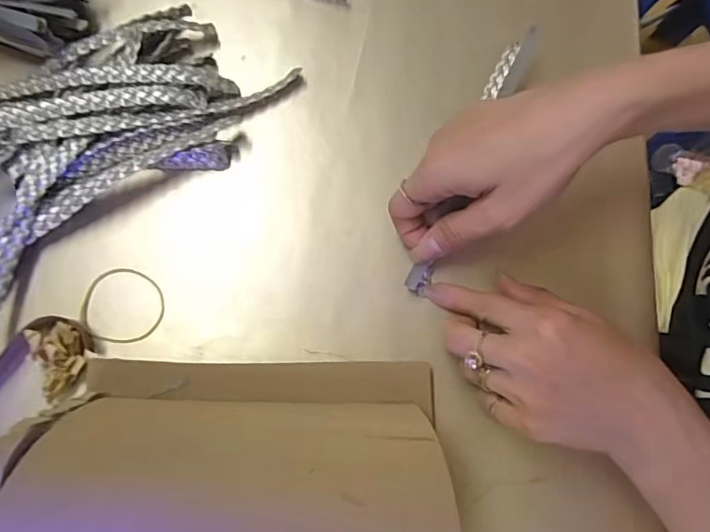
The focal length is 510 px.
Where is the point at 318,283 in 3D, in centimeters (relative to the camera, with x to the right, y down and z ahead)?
(-2.4, 1.2, 32.8)

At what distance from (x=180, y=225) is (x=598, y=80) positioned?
0.255 metres

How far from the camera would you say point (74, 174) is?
1.076 feet

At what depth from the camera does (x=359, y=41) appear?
0.365m

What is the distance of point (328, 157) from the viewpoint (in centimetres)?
35.1

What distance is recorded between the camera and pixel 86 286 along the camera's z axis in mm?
320

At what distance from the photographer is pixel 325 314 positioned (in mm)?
324

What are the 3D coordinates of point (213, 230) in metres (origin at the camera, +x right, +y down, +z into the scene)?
(-0.094, -0.024, 0.336)

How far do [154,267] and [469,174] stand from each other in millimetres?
204

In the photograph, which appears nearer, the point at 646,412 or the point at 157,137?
the point at 646,412

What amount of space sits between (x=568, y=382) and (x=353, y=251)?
0.484 ft

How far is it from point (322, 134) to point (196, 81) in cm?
8.9

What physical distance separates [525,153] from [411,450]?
15.6cm

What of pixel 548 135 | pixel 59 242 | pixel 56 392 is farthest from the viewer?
pixel 59 242

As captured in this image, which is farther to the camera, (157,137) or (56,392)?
(157,137)

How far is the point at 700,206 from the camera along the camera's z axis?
381mm

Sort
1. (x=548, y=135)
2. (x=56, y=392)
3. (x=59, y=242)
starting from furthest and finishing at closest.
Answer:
1. (x=59, y=242)
2. (x=56, y=392)
3. (x=548, y=135)

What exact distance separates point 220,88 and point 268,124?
0.127 feet

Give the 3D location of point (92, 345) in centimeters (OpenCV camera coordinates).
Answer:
(-16.4, 5.0, 30.9)

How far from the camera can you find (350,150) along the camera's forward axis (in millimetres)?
353

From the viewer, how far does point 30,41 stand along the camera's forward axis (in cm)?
32.2

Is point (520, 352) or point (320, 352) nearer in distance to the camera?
point (520, 352)

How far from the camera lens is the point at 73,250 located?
1.067 ft
